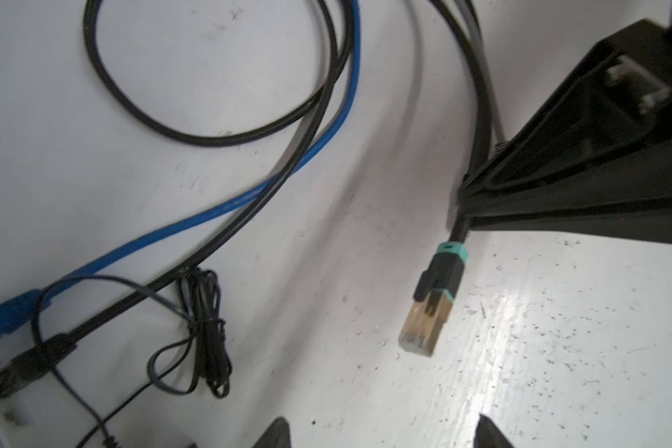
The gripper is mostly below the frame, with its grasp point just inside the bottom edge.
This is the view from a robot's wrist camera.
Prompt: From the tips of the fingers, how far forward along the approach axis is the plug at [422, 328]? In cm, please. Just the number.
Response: 2.2

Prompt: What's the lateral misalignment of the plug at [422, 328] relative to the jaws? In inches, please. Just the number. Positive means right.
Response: 0.6

